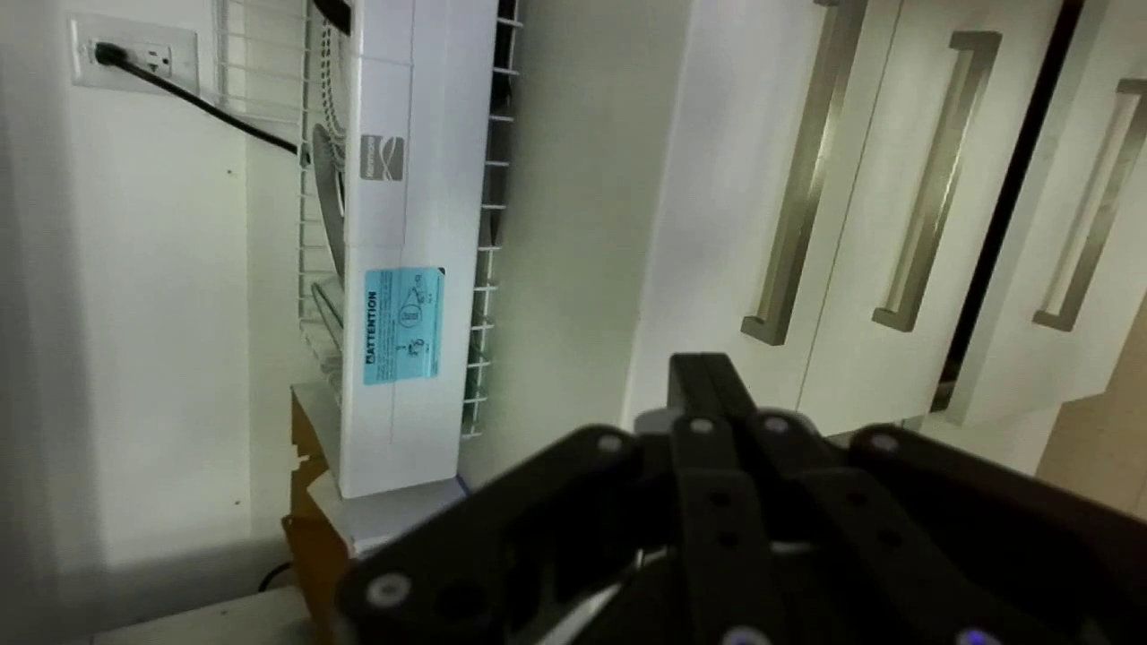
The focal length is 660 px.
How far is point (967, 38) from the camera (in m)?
0.516
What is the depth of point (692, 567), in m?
0.082
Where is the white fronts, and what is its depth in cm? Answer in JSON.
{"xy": [915, 134], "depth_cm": 51.4}
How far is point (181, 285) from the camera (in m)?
0.842
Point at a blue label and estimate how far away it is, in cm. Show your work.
Location: (403, 328)
Edge pixels: (402, 380), (405, 267)
Size in the image = √((405 − 402)² + (380 − 267)²) = 113 px
Actual size ≈ 9.5 cm
Distance = focal length × actual size / size in the image = 660 × 9.5 / 113 = 55.5 cm
